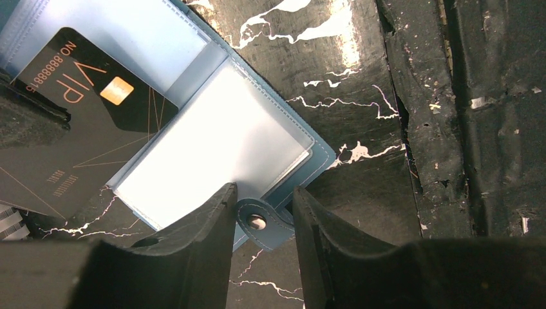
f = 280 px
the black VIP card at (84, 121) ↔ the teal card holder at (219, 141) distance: 2.3 inches
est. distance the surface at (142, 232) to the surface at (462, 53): 7.8 inches
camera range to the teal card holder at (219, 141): 5.6 inches
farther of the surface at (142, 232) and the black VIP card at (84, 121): the surface at (142, 232)
